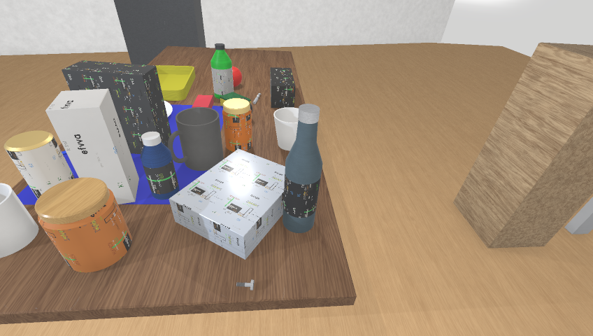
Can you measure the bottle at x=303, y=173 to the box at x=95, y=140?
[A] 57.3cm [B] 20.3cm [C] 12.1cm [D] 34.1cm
[D] 34.1cm
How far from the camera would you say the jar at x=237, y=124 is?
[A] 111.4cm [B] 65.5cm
[B] 65.5cm
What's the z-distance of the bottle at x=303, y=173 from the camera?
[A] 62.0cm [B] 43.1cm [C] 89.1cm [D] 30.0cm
[B] 43.1cm
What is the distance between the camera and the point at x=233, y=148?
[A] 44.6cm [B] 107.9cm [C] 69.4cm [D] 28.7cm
[C] 69.4cm
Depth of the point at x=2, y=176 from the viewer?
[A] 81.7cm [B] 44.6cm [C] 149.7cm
[C] 149.7cm
